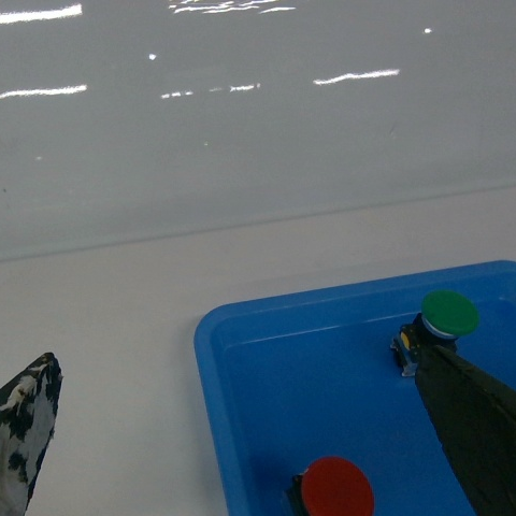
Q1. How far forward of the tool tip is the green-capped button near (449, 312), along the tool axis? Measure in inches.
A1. 7 in

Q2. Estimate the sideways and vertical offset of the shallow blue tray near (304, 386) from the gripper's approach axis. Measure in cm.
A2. Right: 7 cm and down: 19 cm

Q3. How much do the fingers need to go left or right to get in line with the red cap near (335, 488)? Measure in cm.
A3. Right: 6 cm

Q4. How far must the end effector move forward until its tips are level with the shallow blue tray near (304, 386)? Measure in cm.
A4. 18 cm

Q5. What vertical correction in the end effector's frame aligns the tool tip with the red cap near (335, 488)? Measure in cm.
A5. Down: 15 cm

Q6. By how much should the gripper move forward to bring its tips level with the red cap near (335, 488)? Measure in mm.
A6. 64 mm

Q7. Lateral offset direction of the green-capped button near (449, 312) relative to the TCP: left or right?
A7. Right

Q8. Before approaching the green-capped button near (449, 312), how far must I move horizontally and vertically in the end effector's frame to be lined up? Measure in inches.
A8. Right: 6 in and down: 4 in

